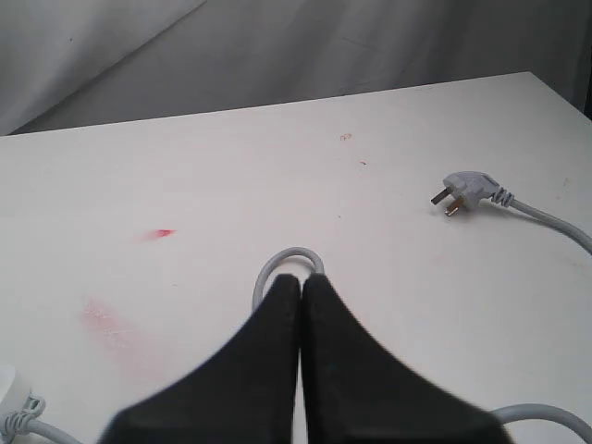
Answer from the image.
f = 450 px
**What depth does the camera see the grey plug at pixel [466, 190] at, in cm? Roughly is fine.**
40 centimeters

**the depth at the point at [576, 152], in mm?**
476 millimeters

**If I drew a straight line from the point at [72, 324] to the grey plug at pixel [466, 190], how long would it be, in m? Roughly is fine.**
0.34 meters

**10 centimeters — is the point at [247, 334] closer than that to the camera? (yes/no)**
Yes

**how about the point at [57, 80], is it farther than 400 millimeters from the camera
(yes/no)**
Yes

